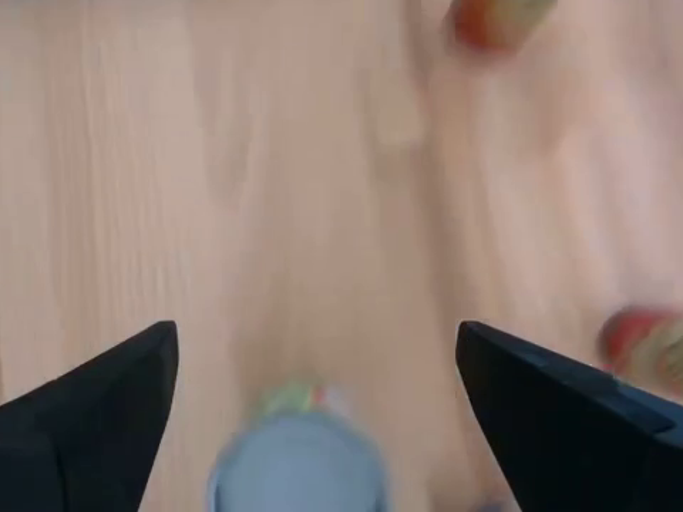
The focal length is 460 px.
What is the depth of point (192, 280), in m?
0.228
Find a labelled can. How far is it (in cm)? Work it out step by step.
Pixel: (494, 23)
Endpoints: (451, 25), (535, 25)
Size in pixels = 535 − 451 = 84 px
Actual size ≈ 6.2 cm
Distance = focal length × actual size ÷ size in pixels = 460 × 6.2 ÷ 84 = 34.0 cm
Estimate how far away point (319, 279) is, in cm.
22.4
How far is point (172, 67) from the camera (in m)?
0.238
